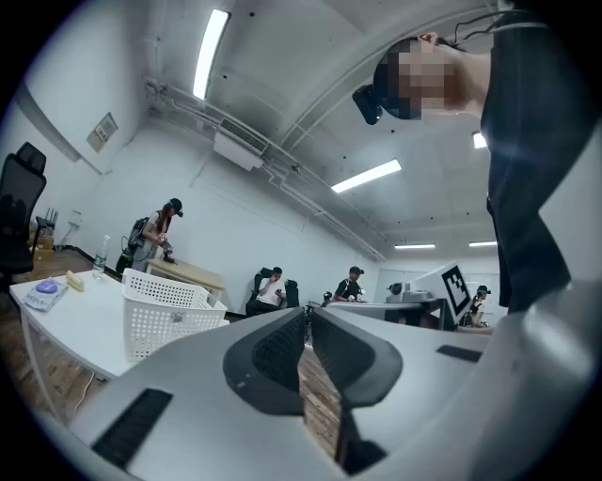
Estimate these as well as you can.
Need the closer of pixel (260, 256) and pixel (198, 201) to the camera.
pixel (198, 201)
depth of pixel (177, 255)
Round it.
197 cm
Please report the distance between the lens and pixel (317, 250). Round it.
375 cm
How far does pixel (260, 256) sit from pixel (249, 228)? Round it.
60 cm
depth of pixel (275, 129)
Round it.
220 cm
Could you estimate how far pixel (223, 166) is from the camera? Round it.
249 cm
